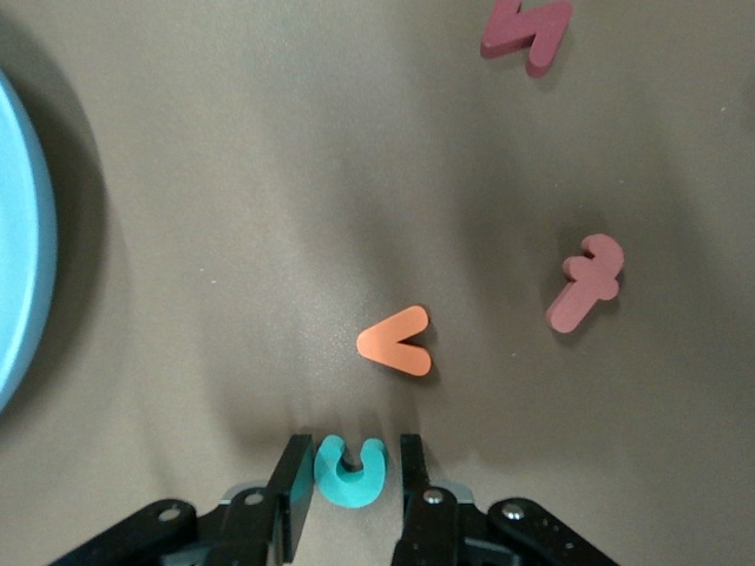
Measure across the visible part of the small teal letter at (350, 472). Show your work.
Physical size ≈ 2.4 cm
Edges: (314, 469), (386, 475)
Size in pixels = sqrt((386 - 314)^2 + (475 - 469)^2) = 72 px
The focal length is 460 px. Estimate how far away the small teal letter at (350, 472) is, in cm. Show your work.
Depth = focal length * physical size / size in pixels = 460 * 2.4 / 72 = 15.3 cm
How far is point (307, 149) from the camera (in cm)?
16.1
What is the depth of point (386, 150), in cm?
15.8
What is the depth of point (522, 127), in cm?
15.3
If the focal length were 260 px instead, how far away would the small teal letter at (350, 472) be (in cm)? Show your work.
Depth = focal length * physical size / size in pixels = 260 * 2.4 / 72 = 8.7 cm
